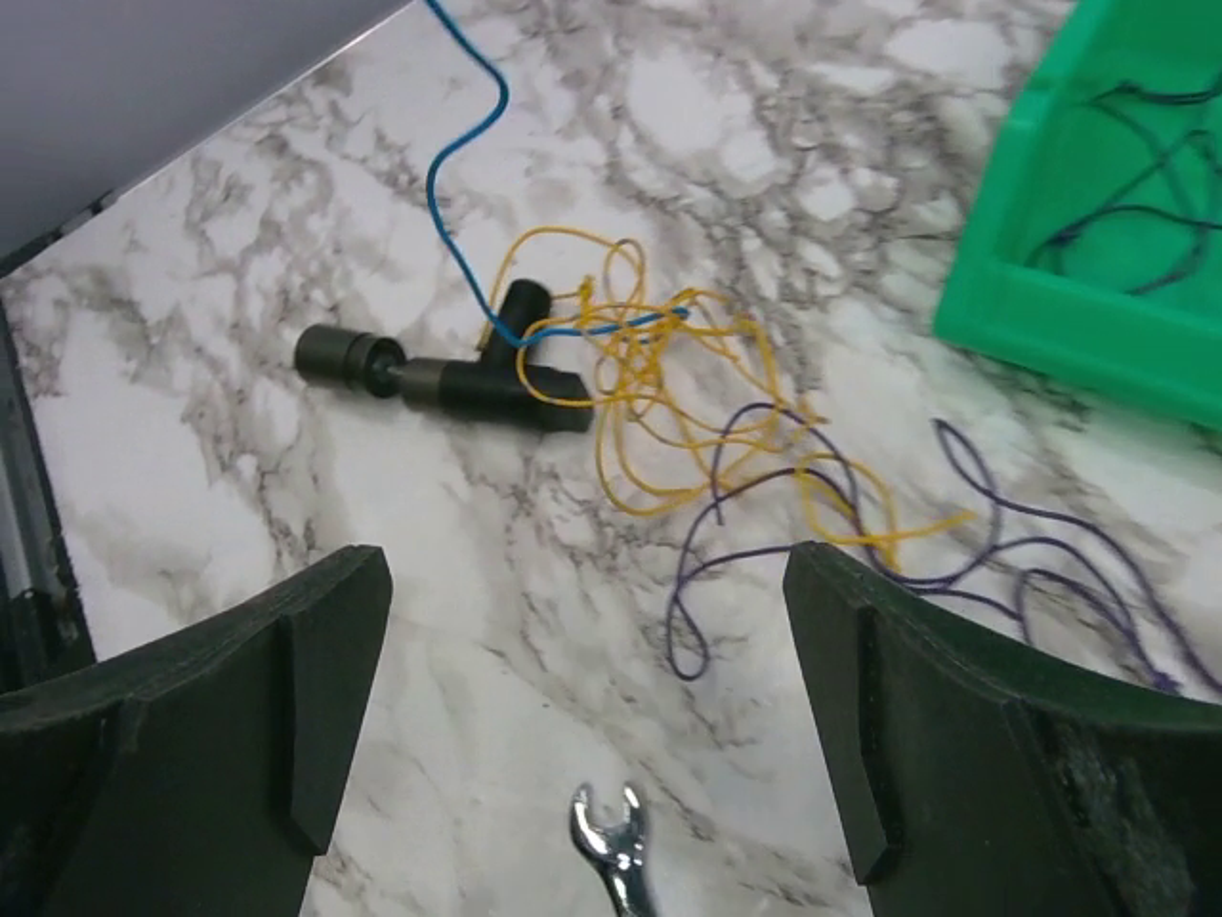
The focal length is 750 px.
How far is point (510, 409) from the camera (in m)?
0.285
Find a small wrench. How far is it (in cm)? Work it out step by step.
Location: (615, 851)
Opposite edges: (582, 853), (646, 847)
Size in the image = sqrt((646 - 582)^2 + (853 - 847)^2) = 64 px
Real size: about 2.0 cm
Distance from the camera = focal length * real size / size in the image = 750 * 2.0 / 64 = 23.4 cm
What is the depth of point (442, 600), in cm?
27.9
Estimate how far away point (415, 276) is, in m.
0.352
